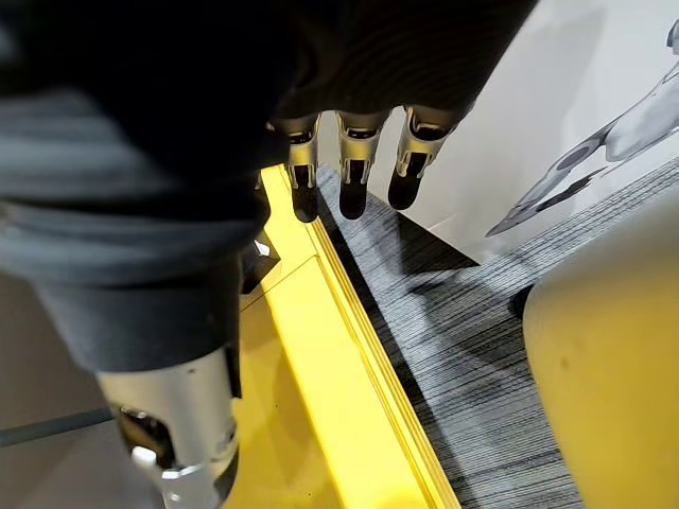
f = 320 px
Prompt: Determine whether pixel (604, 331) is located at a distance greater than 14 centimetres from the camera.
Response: Nope

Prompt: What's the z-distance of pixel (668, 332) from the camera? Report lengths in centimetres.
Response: Its depth is about 7 centimetres.

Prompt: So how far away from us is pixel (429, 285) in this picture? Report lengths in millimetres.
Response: It's roughly 572 millimetres from the lens.

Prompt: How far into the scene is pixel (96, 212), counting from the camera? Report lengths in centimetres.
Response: Roughly 4 centimetres.

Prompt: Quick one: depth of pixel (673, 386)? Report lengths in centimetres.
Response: 7 centimetres from the camera.

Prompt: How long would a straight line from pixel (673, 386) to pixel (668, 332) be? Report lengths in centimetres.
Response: Roughly 1 centimetre.

